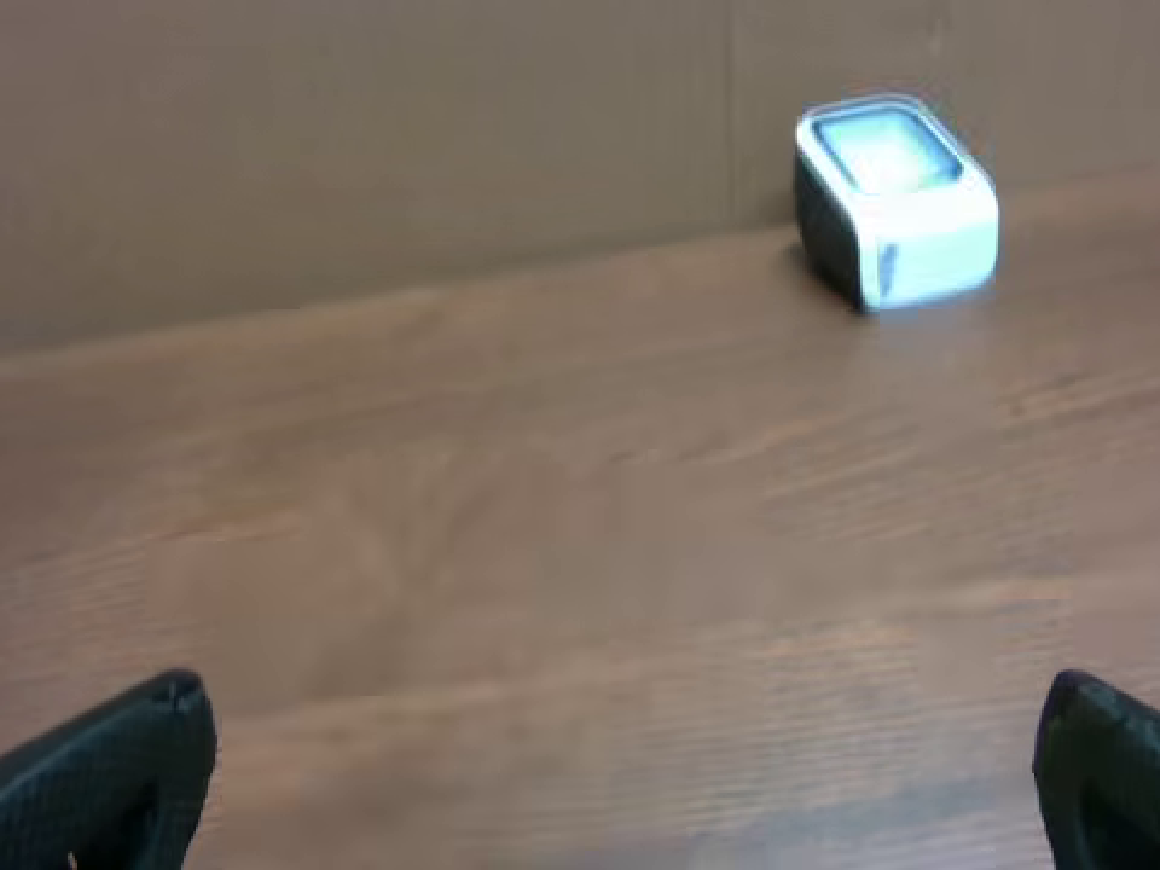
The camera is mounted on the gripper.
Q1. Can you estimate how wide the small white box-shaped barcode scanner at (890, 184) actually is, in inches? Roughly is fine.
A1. About 5 in.

